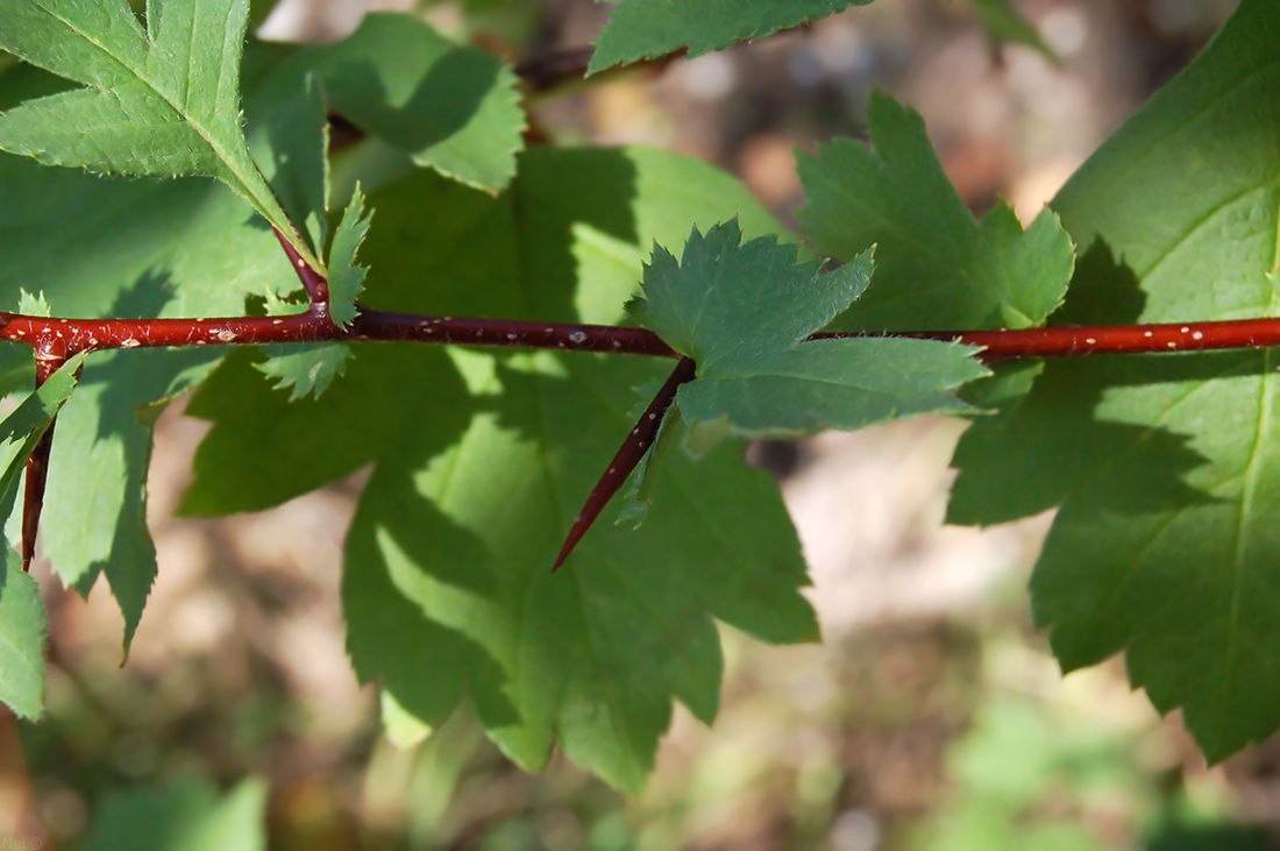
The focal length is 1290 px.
Input: To pick up the green lobed leaf near (521, 472), how wide is it across? Measure in centimeters. No need to be exact.
Output: 5 cm.
Input: Which of the shaded leaf near (926, 235) and the green lobed leaf near (521, 472) is the camera farther from?
Output: The green lobed leaf.
